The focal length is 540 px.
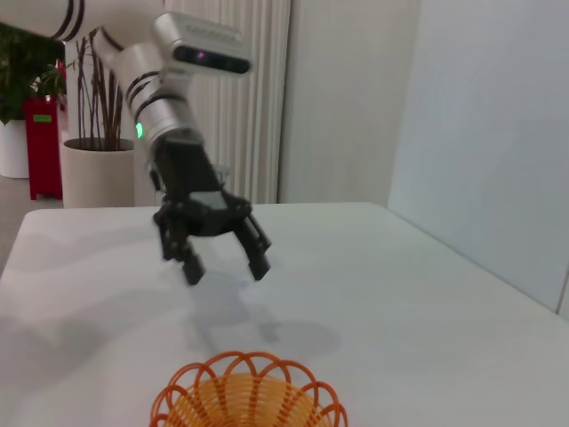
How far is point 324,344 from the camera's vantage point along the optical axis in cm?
52.0

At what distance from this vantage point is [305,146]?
151.2cm

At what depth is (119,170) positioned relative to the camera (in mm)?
2263

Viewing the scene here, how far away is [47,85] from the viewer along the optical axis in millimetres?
2847

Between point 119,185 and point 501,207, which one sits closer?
point 501,207

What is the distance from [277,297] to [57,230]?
35.7 centimetres

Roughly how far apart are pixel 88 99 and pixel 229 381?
7.675 ft

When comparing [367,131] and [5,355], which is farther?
[367,131]

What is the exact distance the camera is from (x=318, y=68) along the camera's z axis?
55.23 inches

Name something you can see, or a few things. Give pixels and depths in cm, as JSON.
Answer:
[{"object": "basket", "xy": [240, 359], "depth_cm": 41.3}, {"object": "potted plant", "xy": [94, 151], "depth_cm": 223.5}]

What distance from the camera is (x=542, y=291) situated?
0.647 meters

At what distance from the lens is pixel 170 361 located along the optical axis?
0.475 meters

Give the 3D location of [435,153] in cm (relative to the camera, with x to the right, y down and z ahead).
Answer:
(22.9, -9.7, 85.3)

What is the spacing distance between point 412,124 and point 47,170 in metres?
2.620

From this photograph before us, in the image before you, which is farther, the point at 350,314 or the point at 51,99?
the point at 51,99

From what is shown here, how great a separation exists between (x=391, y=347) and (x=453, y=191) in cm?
35.6

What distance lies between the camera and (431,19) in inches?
34.02

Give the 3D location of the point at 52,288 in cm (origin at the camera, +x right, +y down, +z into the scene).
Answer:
(-26.0, 8.1, 59.3)
